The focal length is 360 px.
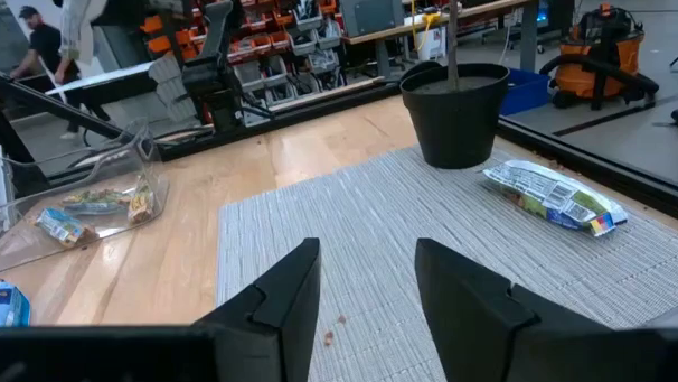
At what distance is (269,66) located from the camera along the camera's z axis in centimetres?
212.8

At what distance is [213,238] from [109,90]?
3.619m

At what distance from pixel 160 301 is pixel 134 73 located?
3582mm

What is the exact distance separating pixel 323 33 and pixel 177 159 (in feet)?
5.436

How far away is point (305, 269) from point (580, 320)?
53 mm

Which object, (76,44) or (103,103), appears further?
(103,103)

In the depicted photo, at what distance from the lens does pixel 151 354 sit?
0.035m

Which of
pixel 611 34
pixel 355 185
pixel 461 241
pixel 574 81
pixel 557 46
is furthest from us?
pixel 557 46

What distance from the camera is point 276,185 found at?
497mm

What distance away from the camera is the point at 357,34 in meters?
2.080

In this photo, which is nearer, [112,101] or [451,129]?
[451,129]

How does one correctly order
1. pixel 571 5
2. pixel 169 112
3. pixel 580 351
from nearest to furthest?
pixel 580 351 < pixel 169 112 < pixel 571 5

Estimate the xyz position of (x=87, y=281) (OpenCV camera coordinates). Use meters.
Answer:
(-0.271, 0.098, 0.384)

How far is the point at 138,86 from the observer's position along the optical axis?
10.835 feet

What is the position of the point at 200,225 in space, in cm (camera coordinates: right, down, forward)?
(-16.9, 4.2, 44.0)

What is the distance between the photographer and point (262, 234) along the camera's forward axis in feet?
1.298

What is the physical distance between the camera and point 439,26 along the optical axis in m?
2.371

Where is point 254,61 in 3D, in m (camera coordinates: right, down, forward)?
(-0.498, -0.763, 2.113)

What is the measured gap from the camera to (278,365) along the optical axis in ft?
0.189

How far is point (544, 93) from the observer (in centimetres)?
238.2

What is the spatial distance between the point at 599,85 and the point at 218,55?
92.23 inches

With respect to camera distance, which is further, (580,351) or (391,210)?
(391,210)

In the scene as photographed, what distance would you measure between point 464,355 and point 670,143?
2346mm
